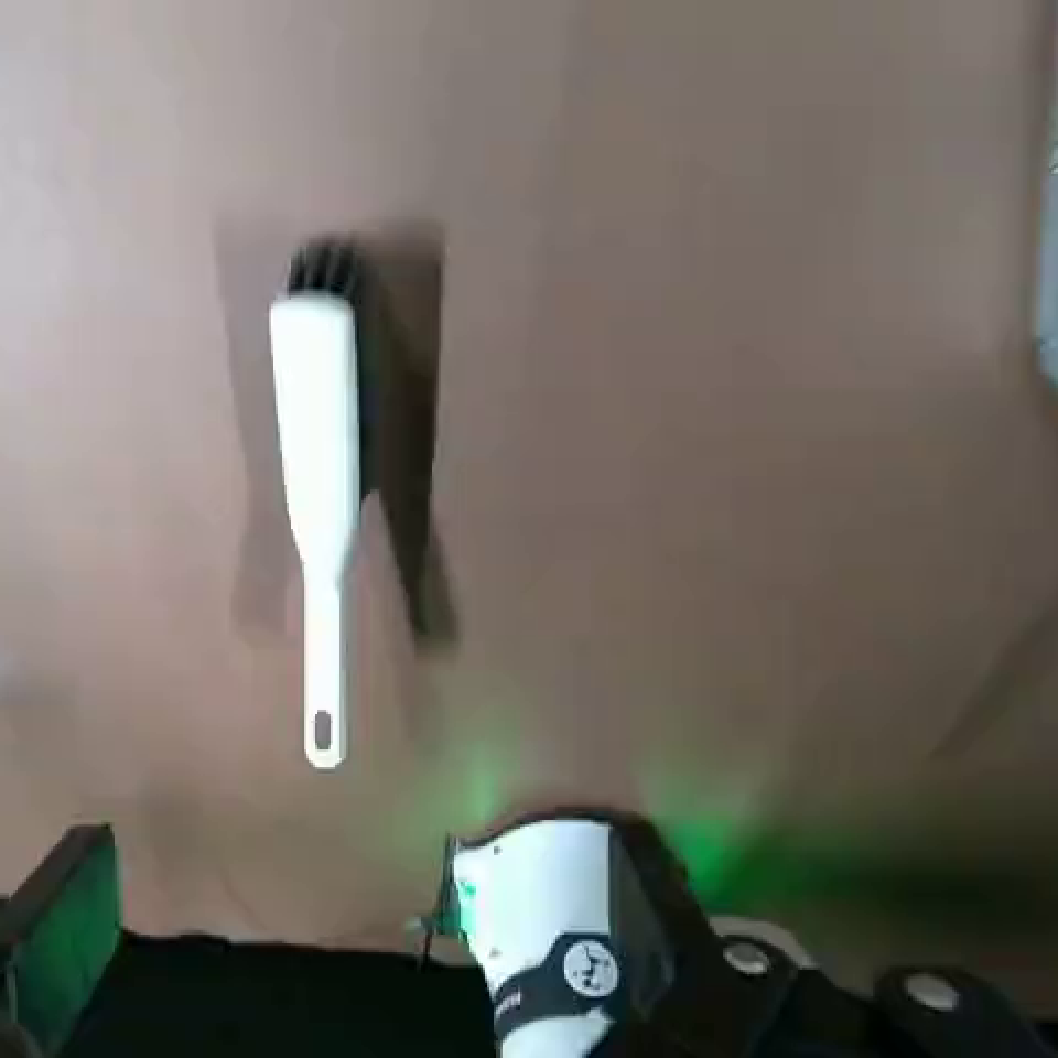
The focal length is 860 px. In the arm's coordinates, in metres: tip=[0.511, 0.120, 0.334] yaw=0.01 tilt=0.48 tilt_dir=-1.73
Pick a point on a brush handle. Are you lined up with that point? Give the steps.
Brush handle: at (322, 666)
Spot straight below the gripper: (456, 276)
Gap right in the image: about -0.071 m
Gap up in the image: about -0.206 m
Image right, in the arm's axes = (cos(yaw), sin(yaw)) = (cos(0.01), sin(0.01)) = (1.000, 0.010)
Image up, in the arm's axes = (-sin(yaw), cos(yaw)) = (-0.010, 1.000)
Move = gap right * image right + gap up * image up = -0.071 * (1.000, 0.010) + (-0.206) * (-0.010, 1.000) = (-0.069, -0.207) m
New position = tip + move = (0.511, 0.120) + (-0.069, -0.207) = (0.442, -0.087) m
Length of the move = sqrt((-0.069)^2 + (-0.207)^2) = 0.218 m
Lined up (within 0.02 m)? 0.218 >= 0.02, so no
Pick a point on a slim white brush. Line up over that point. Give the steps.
Slim white brush: at (314, 318)
Spot straight below the gripper: (456, 276)
Gap right in the image: about -0.062 m
Gap up in the image: about -0.003 m
Image right, in the arm's axes = (cos(yaw), sin(yaw)) = (cos(0.01), sin(0.01)) = (1.000, 0.010)
Image up, in the arm's axes = (-sin(yaw), cos(yaw)) = (-0.010, 1.000)
Move = gap right * image right + gap up * image up = -0.062 * (1.000, 0.010) + (-0.003) * (-0.010, 1.000) = (-0.062, -0.004) m
New position = tip + move = (0.511, 0.120) + (-0.062, -0.004) = (0.449, 0.116) m
Length of the move = sqrt((-0.062)^2 + (-0.004)^2) = 0.062 m
Already lined up (within 0.02 m)? 0.062 >= 0.02, so no
